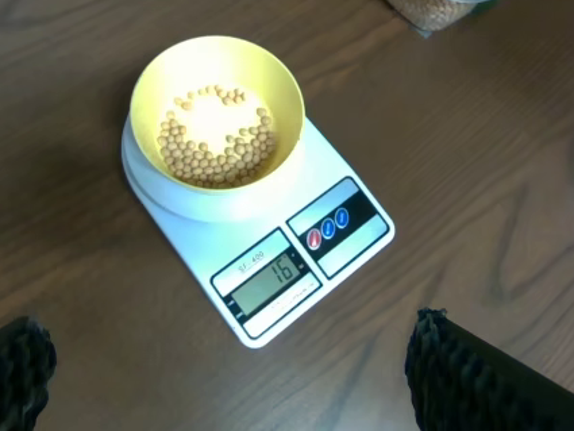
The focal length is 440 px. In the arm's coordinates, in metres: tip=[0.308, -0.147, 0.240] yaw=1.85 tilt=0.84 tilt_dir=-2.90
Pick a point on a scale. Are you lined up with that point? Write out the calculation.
Scale: pixel (270, 261)
Spot straight below the gripper: (213, 359)
Gap right in the picture ≈ 0.042 m
Gap up in the picture ≈ 0.069 m
Picture right, in the arm's axes = (cos(yaw), sin(yaw)) = (cos(1.85), sin(1.85)) = (-0.276, 0.961)
Picture up, in the arm's axes = (-sin(yaw), cos(yaw)) = (-0.961, -0.276)
Move = gap right × picture right + gap up × picture up = 0.042 × (-0.276, 0.961) + 0.069 × (-0.961, -0.276) = (-0.078, 0.021) m
New position = tip + move = (0.308, -0.147) + (-0.078, 0.021) = (0.230, -0.126) m
Distance to move = √((-0.078)² + 0.021²) = 0.081 m
Lined up (within 0.02 m)? 0.081 ≥ 0.02, so no
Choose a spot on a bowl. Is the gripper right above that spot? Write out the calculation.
Bowl: pixel (212, 60)
Spot straight below the gripper: (213, 359)
Gap right in the picture ≈ -0.007 m
Gap up in the picture ≈ 0.210 m
Picture right, in the arm's axes = (cos(yaw), sin(yaw)) = (cos(1.85), sin(1.85)) = (-0.276, 0.961)
Picture up, in the arm's axes = (-sin(yaw), cos(yaw)) = (-0.961, -0.276)
Move = gap right × picture right + gap up × picture up = -0.007 × (-0.276, 0.961) + 0.210 × (-0.961, -0.276) = (-0.200, -0.065) m
New position = tip + move = (0.308, -0.147) + (-0.200, -0.065) = (0.108, -0.212) m
Distance to move = √((-0.200)² + (-0.065)²) = 0.210 m
Lined up (within 0.02 m)? 0.210 ≥ 0.02, so no
